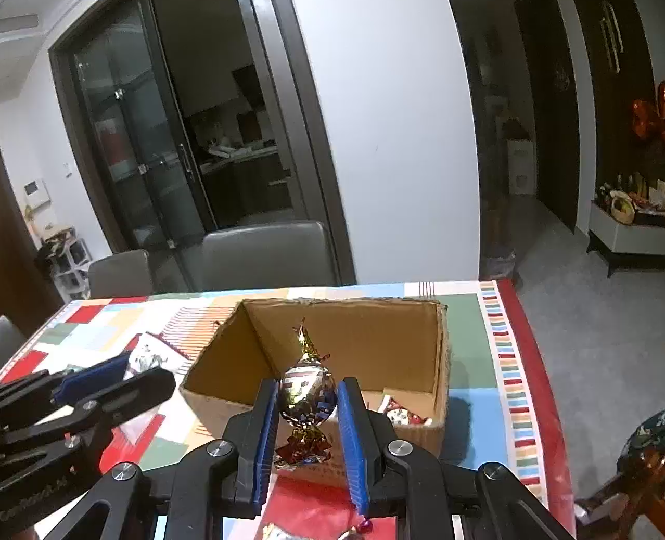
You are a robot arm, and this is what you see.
Query: What distance separates the point at (196, 62) from the camera?
Result: ~297.2 cm
Query: How far off is the point at (92, 432) from whoever took this picture?
Result: ~8.4 cm
Query: What's the depth to the point at (314, 26)?
Result: ~98.8 cm
Query: At what distance from the camera does the point at (368, 52) appear?
Result: ~101.5 cm
Query: distance from camera to the point at (536, 400)?
Result: ~32.2 cm
